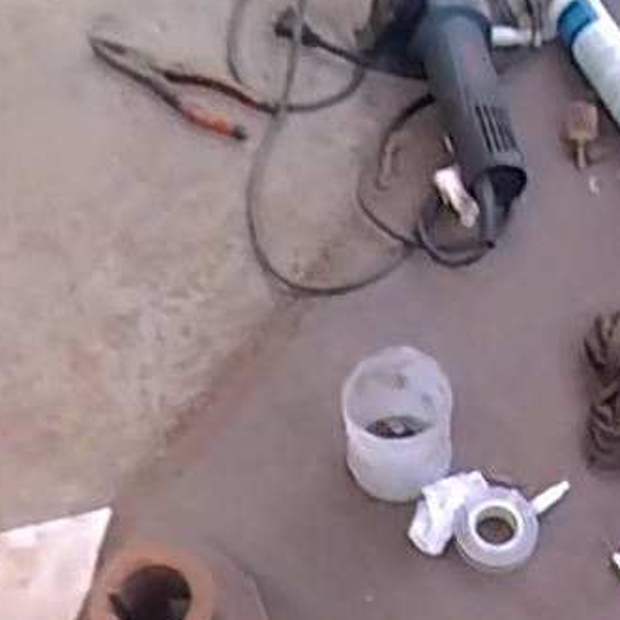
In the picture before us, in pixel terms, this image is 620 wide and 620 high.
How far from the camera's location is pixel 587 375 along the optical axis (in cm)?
86.9

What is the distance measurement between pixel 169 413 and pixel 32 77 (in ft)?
1.393

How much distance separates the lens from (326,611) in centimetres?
76.6

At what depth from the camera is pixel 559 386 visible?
0.875 m

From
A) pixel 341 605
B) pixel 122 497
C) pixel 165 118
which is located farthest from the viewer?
pixel 165 118

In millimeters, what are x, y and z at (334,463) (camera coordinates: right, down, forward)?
(19, 119, 836)

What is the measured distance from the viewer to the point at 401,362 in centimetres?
80.4

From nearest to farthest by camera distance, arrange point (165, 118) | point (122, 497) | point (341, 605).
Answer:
point (341, 605), point (122, 497), point (165, 118)

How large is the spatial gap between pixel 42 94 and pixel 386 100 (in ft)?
1.095

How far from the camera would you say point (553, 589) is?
0.774 meters

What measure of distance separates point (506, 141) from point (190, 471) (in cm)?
40.8

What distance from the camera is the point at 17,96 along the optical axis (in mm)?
1140

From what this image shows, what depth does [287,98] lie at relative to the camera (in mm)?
1115

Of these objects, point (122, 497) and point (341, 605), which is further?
point (122, 497)

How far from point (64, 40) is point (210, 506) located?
0.583 meters

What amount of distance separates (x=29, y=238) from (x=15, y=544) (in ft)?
1.009

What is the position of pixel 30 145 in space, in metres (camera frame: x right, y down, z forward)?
(-0.255, -0.148, 1.093)

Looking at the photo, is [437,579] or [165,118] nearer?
[437,579]

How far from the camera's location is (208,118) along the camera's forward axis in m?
1.100

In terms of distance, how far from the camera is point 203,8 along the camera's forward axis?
1211mm

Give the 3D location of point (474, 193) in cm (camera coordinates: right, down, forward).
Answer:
(14.6, -10.1, 97.0)

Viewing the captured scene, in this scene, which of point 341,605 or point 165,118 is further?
point 165,118

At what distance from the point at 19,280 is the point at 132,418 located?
0.182 meters
